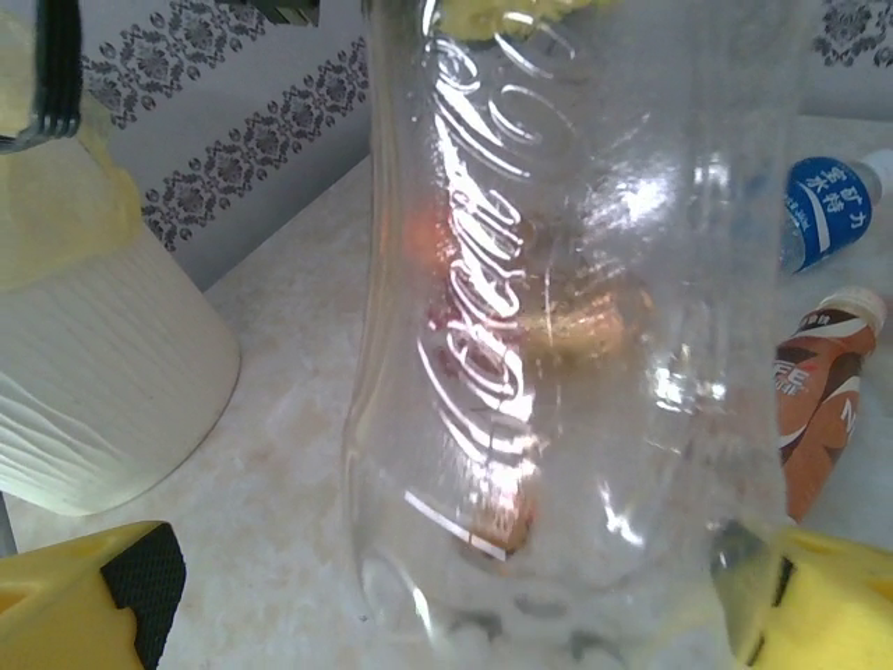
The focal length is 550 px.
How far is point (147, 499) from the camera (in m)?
0.44
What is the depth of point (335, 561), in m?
0.35
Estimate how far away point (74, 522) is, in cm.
45.3
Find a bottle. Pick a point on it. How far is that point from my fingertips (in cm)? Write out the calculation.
Where the fingertips would meet: pixel (450, 548), depth ≈ 9.3 cm
Bottle: pixel (819, 362), depth ≈ 27.0 cm
Forward = object depth − fingertip depth = 27.0 − 9.3 = 17.7 cm
Right of the fingertips ≈ 18.4 cm
Down from the fingertips ≈ -2.5 cm
Total distance = √(forward² + right² + down²) = √(17.7² + 18.4² + (-2.5)²) = 25.7 cm
